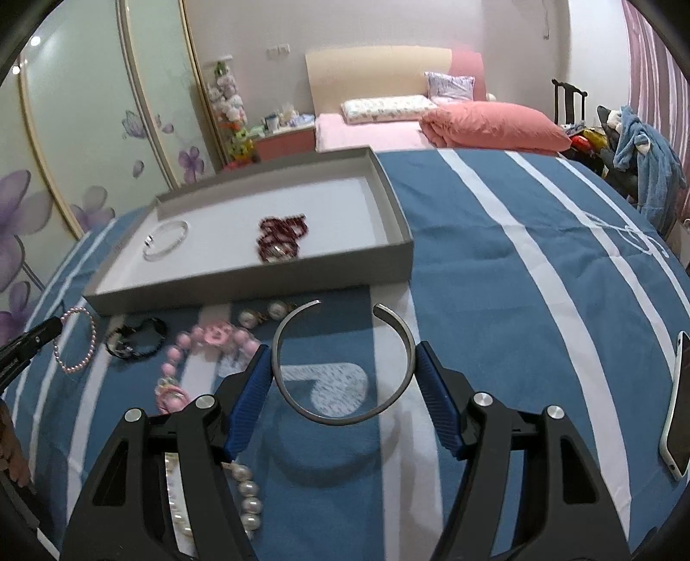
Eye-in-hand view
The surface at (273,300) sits 18.8 cm from the camera.
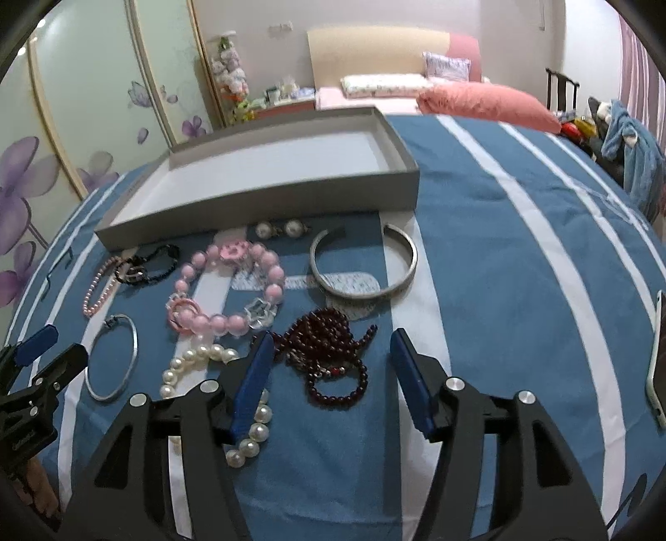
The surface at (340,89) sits 166.8 cm from the camera.
